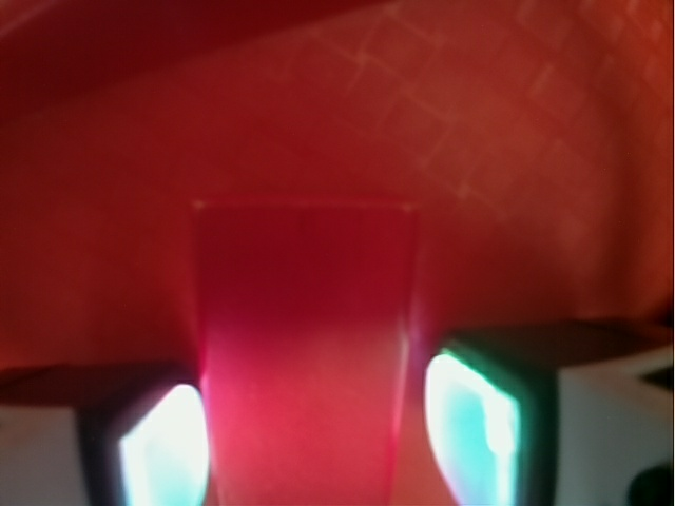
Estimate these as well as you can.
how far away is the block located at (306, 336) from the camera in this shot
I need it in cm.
6.8 cm
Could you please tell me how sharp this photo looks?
The photo is blurry and rather grainy.
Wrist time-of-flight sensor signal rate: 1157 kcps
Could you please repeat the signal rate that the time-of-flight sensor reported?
The time-of-flight sensor reported a signal rate of 1157 kcps.
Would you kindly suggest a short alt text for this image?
Red block between two gripper fingers
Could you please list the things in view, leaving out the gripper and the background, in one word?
Block
